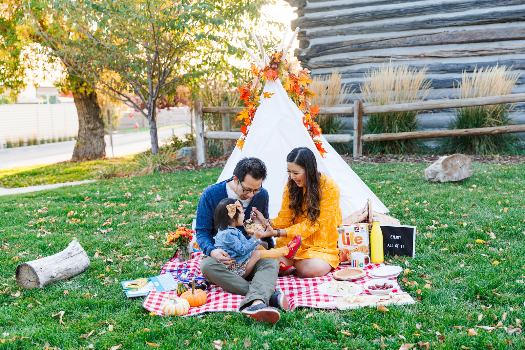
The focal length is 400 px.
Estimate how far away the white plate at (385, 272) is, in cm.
324.2
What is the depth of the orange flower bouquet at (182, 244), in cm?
387.7
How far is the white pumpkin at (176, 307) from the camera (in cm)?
280.5
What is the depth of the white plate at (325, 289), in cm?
307.4
